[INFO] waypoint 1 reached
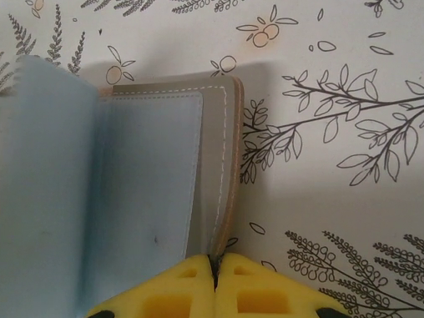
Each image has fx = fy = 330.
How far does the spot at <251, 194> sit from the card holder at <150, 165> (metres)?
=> 0.034
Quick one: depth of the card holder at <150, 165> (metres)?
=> 0.106
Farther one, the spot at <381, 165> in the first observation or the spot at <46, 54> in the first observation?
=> spot at <46, 54> in the first observation
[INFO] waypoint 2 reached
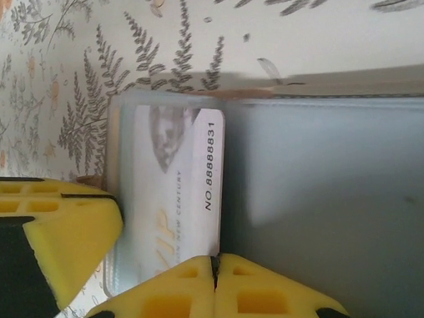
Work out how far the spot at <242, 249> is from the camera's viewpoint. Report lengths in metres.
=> 0.096
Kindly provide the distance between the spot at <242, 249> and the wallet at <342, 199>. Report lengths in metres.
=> 0.034
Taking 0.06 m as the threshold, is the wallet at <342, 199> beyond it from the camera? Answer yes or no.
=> Yes
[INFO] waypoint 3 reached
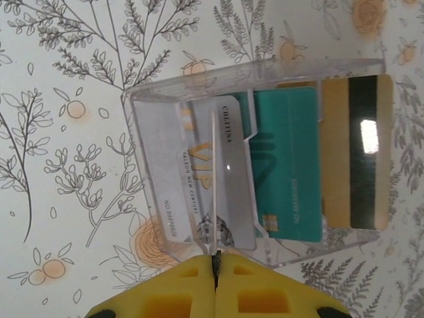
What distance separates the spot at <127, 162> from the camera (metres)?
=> 0.186
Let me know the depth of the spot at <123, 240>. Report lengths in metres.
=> 0.199
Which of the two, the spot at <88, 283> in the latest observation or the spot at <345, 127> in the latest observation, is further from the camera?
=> spot at <88, 283> in the latest observation
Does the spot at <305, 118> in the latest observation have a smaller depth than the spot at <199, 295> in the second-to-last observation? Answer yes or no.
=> No
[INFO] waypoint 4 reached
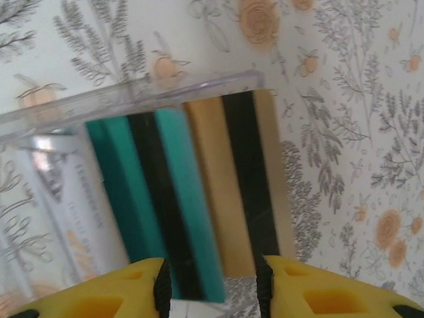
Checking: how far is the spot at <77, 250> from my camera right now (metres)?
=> 0.136
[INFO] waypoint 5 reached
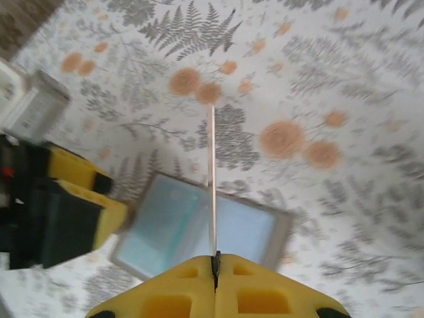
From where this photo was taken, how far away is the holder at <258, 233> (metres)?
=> 0.290
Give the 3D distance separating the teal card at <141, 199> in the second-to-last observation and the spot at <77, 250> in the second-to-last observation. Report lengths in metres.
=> 0.038
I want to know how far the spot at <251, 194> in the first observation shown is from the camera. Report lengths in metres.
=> 0.098
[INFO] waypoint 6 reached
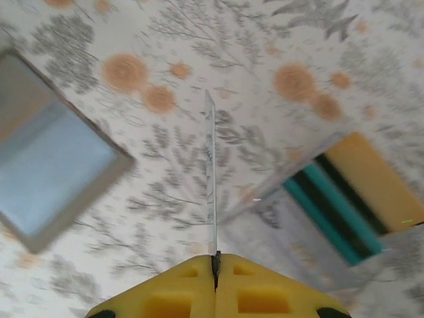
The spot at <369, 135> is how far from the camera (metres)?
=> 0.342
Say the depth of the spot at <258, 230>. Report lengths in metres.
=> 0.288
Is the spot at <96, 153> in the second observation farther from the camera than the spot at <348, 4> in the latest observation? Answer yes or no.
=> No
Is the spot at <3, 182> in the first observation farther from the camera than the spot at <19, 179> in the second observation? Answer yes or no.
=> No
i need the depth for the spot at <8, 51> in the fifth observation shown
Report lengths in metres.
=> 0.606
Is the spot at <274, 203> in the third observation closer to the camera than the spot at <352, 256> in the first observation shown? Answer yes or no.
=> No
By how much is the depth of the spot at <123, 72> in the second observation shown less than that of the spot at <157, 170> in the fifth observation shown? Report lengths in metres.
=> 0.200
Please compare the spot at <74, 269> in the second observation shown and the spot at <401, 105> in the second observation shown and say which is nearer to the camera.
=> spot at <401, 105> in the second observation shown
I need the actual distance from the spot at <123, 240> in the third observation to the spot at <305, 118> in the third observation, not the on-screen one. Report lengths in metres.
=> 0.128
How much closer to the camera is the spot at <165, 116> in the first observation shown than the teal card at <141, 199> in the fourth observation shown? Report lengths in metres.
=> 0.023
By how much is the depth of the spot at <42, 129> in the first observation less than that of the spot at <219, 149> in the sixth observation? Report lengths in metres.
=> 0.213
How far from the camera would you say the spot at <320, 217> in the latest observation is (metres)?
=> 0.262
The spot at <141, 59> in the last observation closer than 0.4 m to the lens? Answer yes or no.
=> Yes
